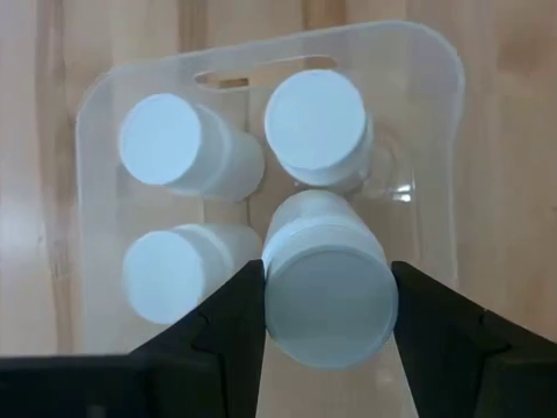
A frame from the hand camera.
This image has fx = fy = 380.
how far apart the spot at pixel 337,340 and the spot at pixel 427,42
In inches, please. 6.8 inches.
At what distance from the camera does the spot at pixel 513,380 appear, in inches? 2.1 inches.
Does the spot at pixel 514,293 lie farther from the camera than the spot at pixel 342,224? Yes.
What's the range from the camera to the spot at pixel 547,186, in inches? 7.2 inches.
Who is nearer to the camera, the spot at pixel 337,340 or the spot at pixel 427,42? The spot at pixel 337,340.
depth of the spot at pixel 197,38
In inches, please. 9.0 inches.
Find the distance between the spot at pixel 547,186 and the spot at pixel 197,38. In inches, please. 8.3 inches.
